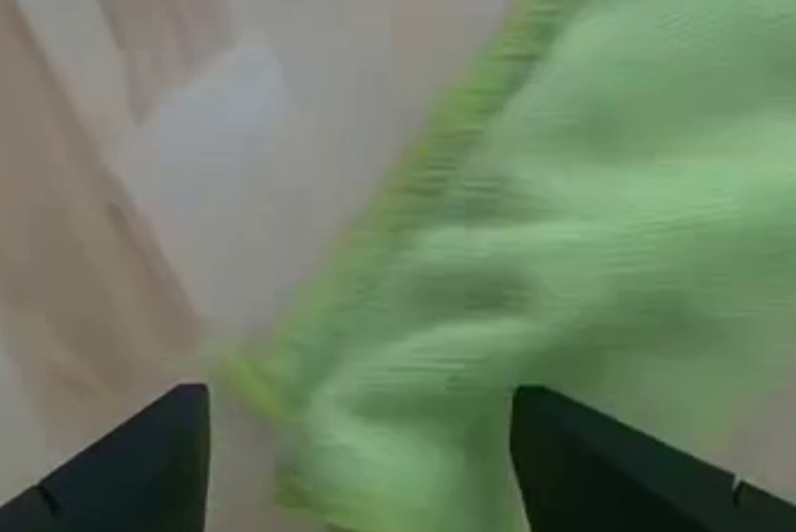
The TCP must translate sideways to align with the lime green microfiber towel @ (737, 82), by 0.058 m to the right.
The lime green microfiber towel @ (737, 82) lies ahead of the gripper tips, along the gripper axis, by 0.033 m.
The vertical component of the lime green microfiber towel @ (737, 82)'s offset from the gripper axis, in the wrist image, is 0.044 m up.
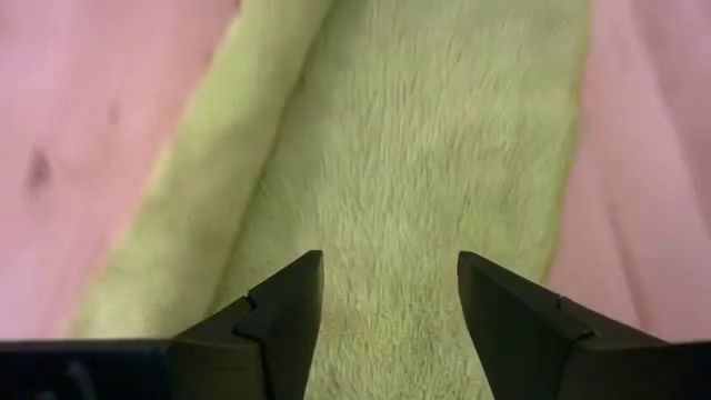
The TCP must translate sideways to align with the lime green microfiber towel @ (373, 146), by 0.003 m to the left.
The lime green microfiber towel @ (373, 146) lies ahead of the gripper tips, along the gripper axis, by 0.070 m.
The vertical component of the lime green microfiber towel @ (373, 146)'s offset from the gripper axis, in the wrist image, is 0.023 m up.
